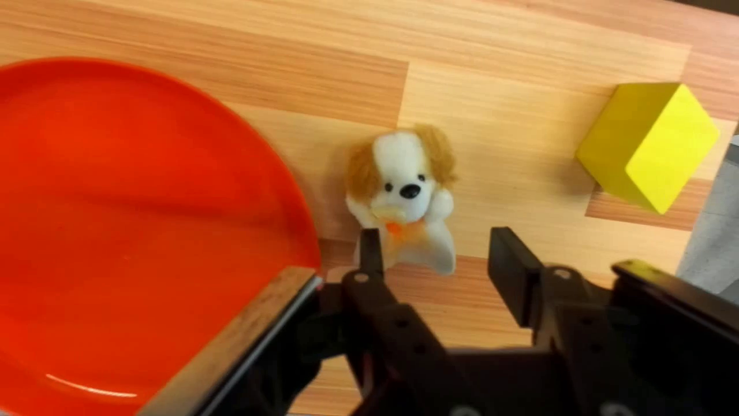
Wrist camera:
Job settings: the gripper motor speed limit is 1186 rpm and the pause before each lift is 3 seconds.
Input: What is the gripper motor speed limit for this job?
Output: 1186 rpm
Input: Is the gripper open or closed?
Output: The gripper is open, with a gap between its black fingers.
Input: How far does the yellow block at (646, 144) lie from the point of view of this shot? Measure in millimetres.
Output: Approx. 176 millimetres
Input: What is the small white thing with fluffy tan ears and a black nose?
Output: A toy dog
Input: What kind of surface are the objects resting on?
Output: A light wood-grain surface
